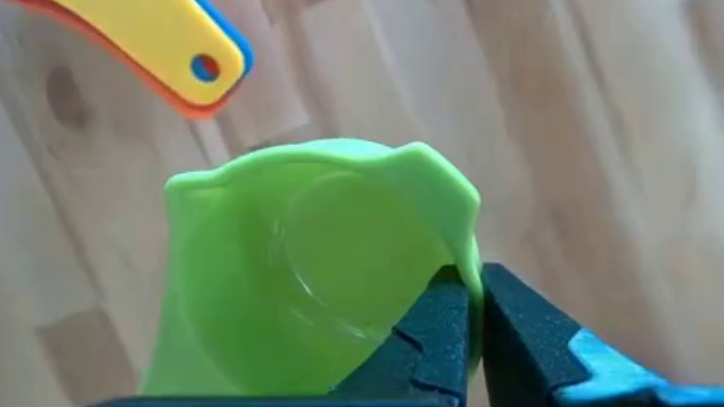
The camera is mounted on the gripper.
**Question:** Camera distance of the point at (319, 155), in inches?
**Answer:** The point at (319, 155) sits about 4.2 in away.

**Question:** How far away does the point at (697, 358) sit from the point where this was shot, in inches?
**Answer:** 9.2 in from the camera.

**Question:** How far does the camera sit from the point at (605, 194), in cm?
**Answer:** Estimated at 23.4 cm.

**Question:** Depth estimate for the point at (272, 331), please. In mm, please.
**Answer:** Close to 128 mm.

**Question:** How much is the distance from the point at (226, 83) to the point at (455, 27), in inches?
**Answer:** Straight line: 4.2 in.

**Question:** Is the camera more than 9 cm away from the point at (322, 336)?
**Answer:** Yes

